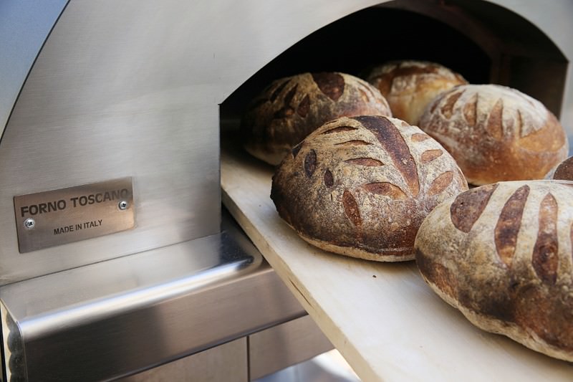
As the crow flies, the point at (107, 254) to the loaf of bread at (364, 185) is 309 mm.
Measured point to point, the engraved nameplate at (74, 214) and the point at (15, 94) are 151 mm apart.
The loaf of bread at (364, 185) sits 953 mm from the camera.
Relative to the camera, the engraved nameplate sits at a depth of 948 mm.
